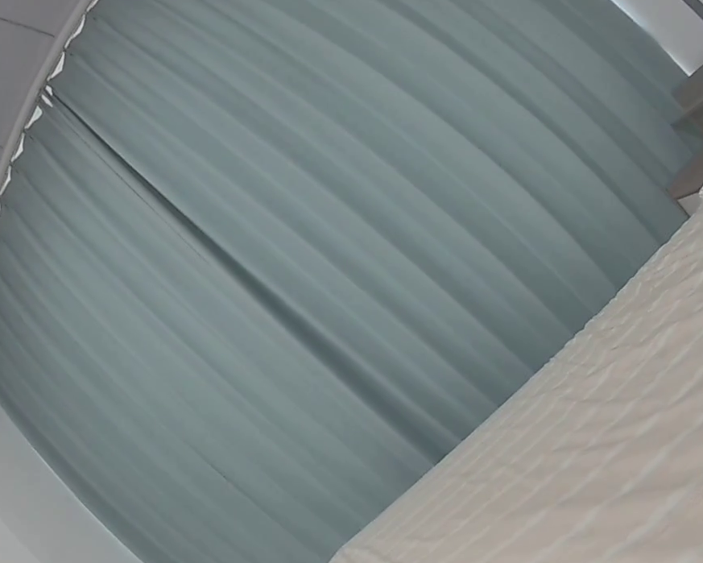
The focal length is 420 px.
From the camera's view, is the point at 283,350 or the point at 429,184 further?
the point at 283,350

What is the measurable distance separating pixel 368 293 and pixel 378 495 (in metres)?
0.806

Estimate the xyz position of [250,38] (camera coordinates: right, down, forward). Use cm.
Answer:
(-40.8, -94.3, 159.2)

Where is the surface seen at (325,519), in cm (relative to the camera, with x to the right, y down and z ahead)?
(-14.4, 99.7, 160.7)

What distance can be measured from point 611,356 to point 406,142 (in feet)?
3.278

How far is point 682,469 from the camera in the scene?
0.313 metres

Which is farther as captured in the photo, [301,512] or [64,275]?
[64,275]

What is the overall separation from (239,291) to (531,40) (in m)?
1.361

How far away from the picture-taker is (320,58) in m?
1.510

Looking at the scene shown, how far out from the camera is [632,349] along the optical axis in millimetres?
636

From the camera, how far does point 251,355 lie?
1.644 metres

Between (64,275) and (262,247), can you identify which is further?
(64,275)

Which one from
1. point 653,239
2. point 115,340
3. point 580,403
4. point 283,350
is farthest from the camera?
point 115,340

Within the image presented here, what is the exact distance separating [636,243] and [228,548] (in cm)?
222.6

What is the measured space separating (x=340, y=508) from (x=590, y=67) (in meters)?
1.924

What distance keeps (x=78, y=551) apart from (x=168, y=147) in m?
2.052

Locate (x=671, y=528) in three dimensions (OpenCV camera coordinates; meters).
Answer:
(0.295, 0.215, 0.265)

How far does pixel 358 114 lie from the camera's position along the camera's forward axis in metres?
1.473

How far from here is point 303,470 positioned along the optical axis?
161.8cm

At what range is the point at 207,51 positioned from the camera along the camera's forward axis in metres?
1.647

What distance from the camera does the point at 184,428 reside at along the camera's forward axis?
178.3 centimetres

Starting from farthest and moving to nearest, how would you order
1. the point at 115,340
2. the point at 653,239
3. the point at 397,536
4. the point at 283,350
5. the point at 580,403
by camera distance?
the point at 115,340
the point at 283,350
the point at 653,239
the point at 397,536
the point at 580,403

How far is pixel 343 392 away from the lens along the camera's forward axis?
1530mm
